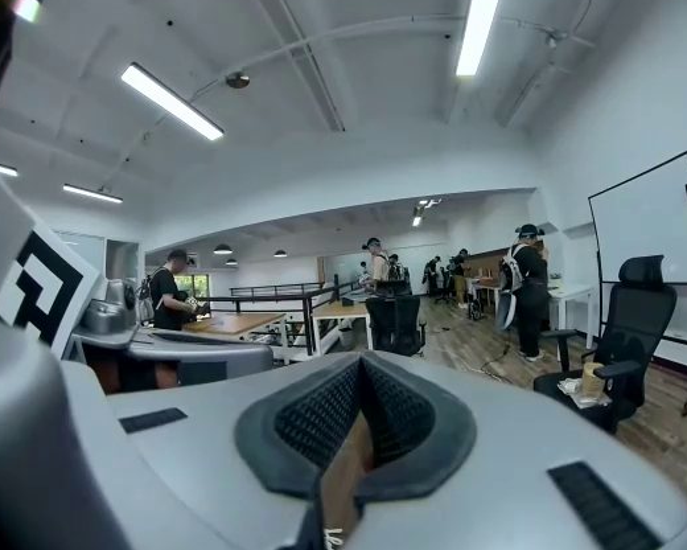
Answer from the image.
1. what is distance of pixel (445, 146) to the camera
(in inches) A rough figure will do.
85 inches
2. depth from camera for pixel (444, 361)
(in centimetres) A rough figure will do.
221 centimetres
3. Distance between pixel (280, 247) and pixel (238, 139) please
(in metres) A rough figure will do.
2.86 metres
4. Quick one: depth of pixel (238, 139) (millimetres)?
2672 millimetres
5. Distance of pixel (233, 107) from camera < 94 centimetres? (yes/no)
no
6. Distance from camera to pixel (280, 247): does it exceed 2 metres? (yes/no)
yes
